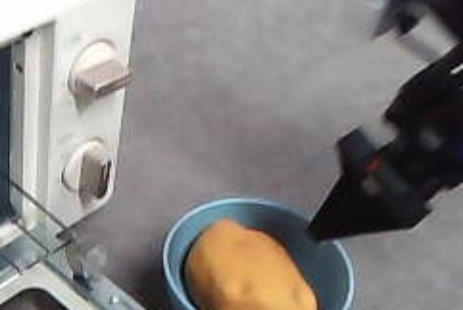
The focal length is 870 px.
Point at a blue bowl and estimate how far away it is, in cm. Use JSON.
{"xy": [325, 268], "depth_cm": 56.6}
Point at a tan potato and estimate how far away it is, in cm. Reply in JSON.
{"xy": [244, 280], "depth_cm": 53.7}
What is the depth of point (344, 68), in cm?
81.9
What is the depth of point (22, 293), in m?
0.58
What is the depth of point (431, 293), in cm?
61.9
